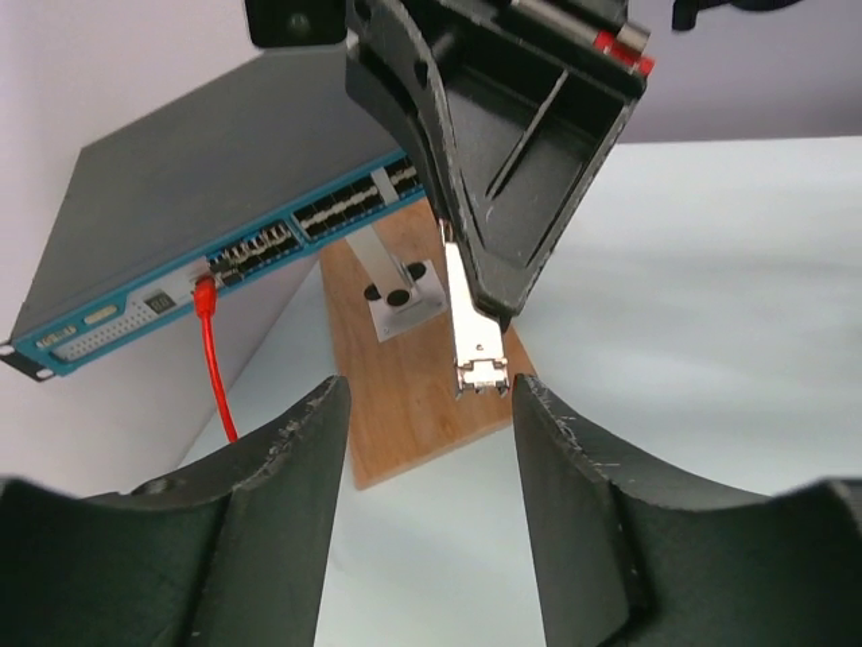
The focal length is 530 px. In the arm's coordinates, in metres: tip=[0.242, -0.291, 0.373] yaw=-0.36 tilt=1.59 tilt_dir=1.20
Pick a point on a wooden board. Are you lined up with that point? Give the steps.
Wooden board: at (408, 418)
Spot straight below the gripper: (609, 632)
Error right in the picture ≈ -0.164 m
Error up in the picture ≈ 0.214 m
Picture right, in the arm's axes = (cos(yaw), sin(yaw)) = (cos(-0.36), sin(-0.36)) = (0.936, -0.352)
Picture up, in the arm's axes = (-sin(yaw), cos(yaw)) = (0.352, 0.936)
Move = error right × picture right + error up × picture up = -0.164 × (0.936, -0.352) + 0.214 × (0.352, 0.936) = (-0.078, 0.258) m
Target = tip + move = (0.242, -0.291) + (-0.078, 0.258) = (0.164, -0.033) m
Distance to move = √((-0.078)² + 0.258²) = 0.270 m
Lined up (within 0.02 m)? 0.270 ≥ 0.02, so no
